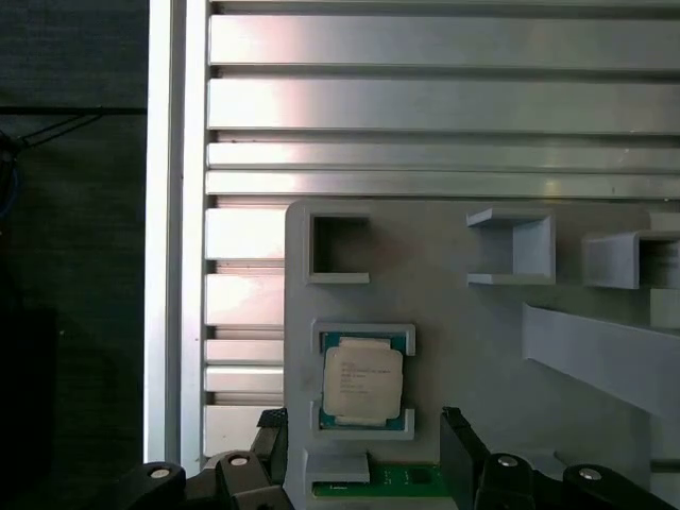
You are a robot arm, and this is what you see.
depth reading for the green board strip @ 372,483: 8.9 in.
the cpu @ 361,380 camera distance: 9.1 in.
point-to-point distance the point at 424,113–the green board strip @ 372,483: 8.5 in.
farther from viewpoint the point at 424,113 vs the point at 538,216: The point at 424,113.
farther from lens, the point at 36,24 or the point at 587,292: The point at 36,24.
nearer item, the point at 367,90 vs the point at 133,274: The point at 367,90.
